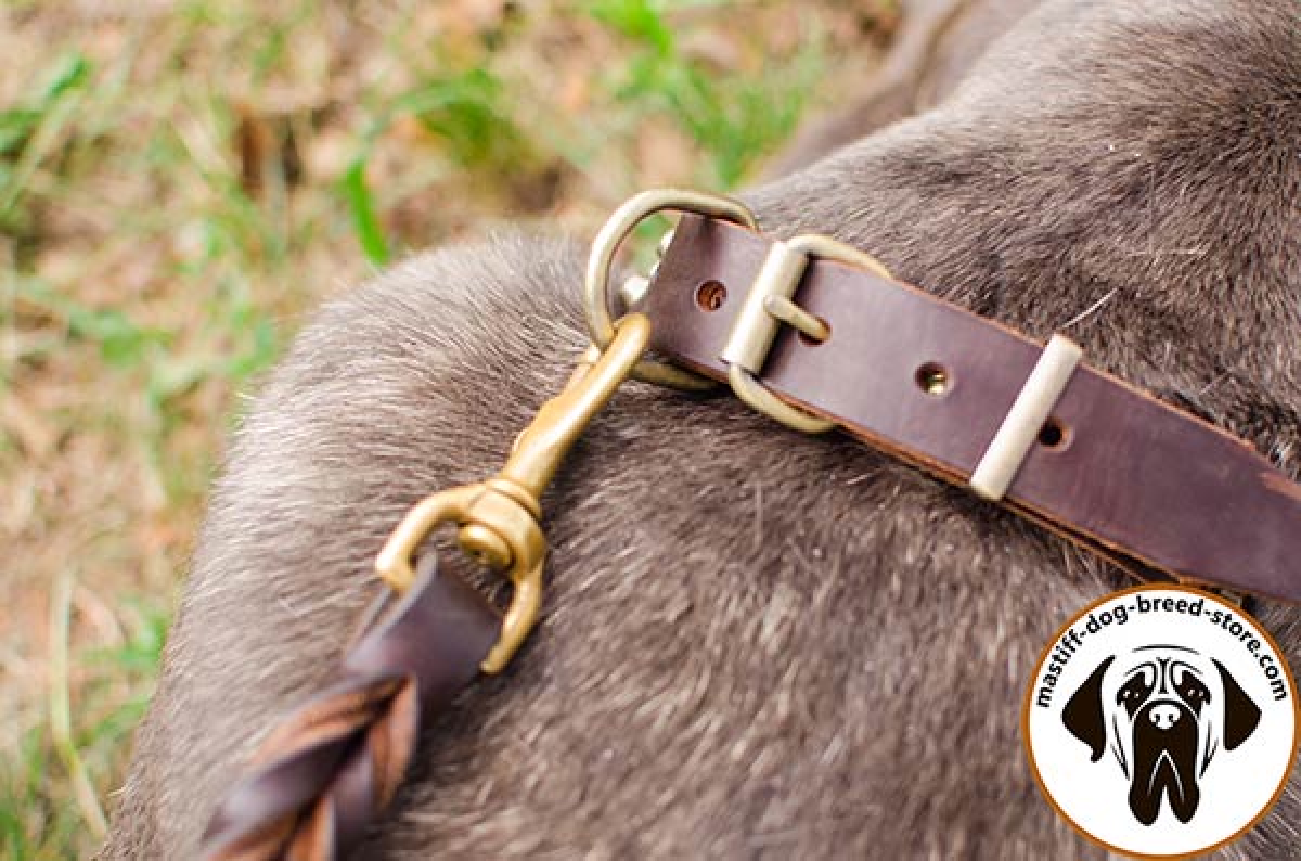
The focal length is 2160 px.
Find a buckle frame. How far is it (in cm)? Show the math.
Pixel: (777, 313)
Endpoints: (753, 406), (814, 235)
Apparent span = √((814 - 753)² + (406 - 235)²) = 182 px
Real span ≈ 4.0 cm
Distance from the camera = focal length × real span / apparent span = 2160 × 4.0 / 182 = 47.5 cm
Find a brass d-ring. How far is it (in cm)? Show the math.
Pixel: (610, 250)
Endpoints: (634, 376), (673, 189)
Apparent span = √((673 - 634)² + (376 - 189)²) = 191 px
Real span ≈ 4.2 cm
Distance from the camera = focal length × real span / apparent span = 2160 × 4.2 / 191 = 47.5 cm
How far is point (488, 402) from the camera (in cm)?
51.0
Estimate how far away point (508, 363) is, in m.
0.522
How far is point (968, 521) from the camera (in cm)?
48.0
